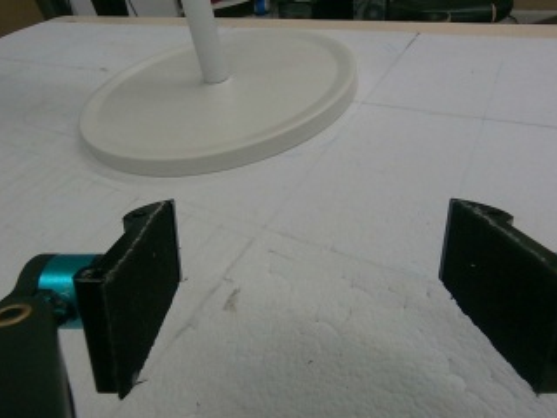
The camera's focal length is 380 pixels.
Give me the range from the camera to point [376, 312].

13.8 centimetres

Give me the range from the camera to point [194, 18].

25.0 centimetres

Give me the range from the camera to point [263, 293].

15.0 centimetres

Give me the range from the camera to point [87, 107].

28.0 centimetres

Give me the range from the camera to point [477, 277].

8.7 centimetres

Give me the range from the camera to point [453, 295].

9.8 centimetres

